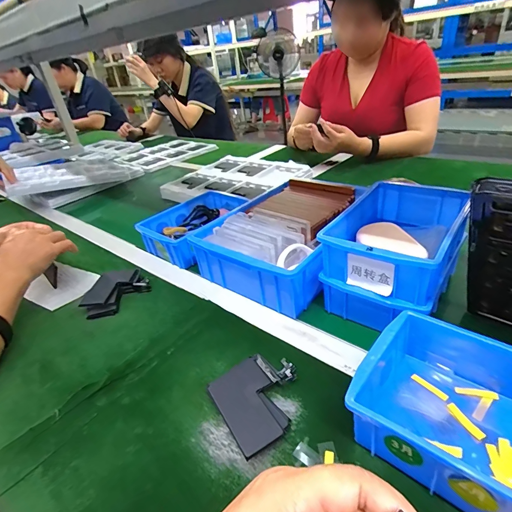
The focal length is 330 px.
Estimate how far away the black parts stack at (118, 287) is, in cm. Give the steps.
Edges: (86, 319), (147, 278)
True span ≈ 11.9 cm
Apparent span = √((147 - 86)² + (319 - 278)²) = 73 px
Distance = focal length · true span / apparent span = 330 · 11.9 / 73 = 53.8 cm
